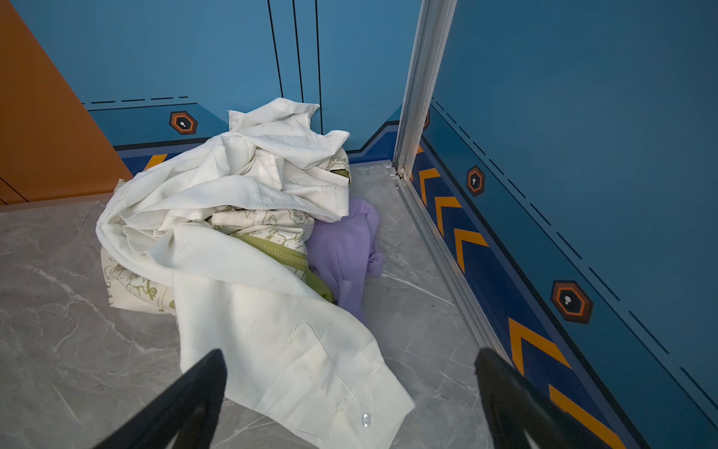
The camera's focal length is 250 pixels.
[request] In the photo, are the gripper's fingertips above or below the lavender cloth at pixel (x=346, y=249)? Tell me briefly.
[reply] In the photo, the gripper's fingertips are below the lavender cloth at pixel (x=346, y=249).
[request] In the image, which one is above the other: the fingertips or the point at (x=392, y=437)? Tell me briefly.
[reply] The fingertips appear above the point at (x=392, y=437) in the image.
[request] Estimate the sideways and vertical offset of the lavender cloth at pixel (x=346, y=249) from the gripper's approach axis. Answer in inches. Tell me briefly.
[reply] Shift 0.1 inches left and 4.7 inches down.
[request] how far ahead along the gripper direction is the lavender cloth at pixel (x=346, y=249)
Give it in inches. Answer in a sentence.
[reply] The remaining forward travel before the fingers are even with the lavender cloth at pixel (x=346, y=249) is 10.0 inches.
